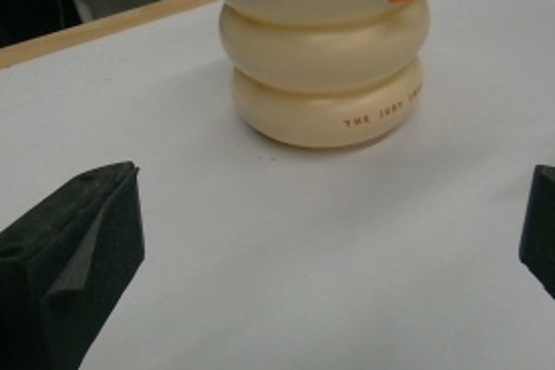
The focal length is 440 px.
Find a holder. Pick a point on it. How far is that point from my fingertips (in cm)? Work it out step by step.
Where the fingertips would meet: pixel (327, 192), depth: about 11.4 cm
Holder: pixel (320, 43), depth: about 17.7 cm
Forward = object depth - fingertip depth = 17.7 - 11.4 = 6.3 cm
Right of the fingertips: about 0.3 cm
Down from the fingertips: about -5.6 cm
Total distance = sqrt(forward^2 + right^2 + down^2) = sqrt(6.3^2 + 0.3^2 + (-5.6)^2) = 8.4 cm
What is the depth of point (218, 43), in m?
0.323
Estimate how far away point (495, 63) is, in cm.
26.9
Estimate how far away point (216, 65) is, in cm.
29.8
